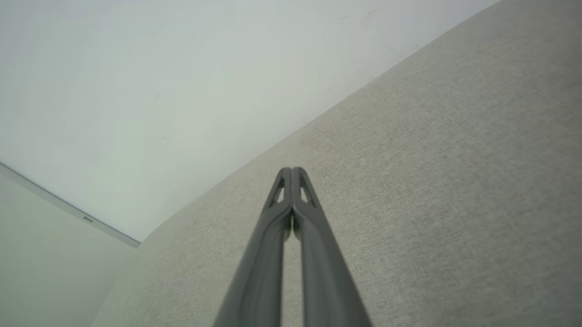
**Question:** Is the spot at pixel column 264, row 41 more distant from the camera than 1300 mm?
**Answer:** no

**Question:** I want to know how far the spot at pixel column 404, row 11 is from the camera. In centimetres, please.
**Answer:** 48.2 cm

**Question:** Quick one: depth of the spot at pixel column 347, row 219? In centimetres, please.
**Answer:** 21.7 cm

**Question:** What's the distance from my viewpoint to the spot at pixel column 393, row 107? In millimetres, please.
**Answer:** 295 mm

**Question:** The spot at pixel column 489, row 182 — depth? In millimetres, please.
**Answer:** 161 mm

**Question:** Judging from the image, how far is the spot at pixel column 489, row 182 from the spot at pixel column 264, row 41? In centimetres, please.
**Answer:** 52.1 cm

